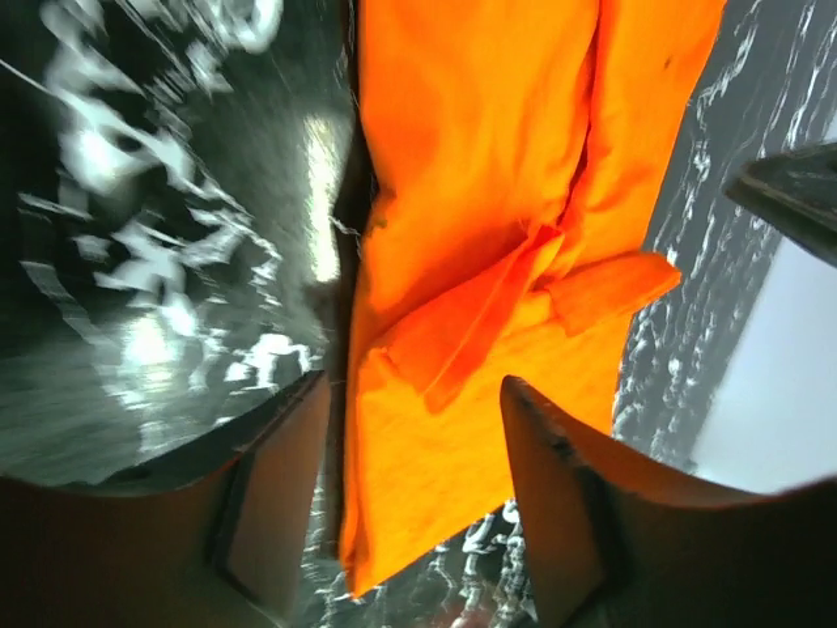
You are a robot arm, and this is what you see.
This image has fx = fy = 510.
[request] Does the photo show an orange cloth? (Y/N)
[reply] Y
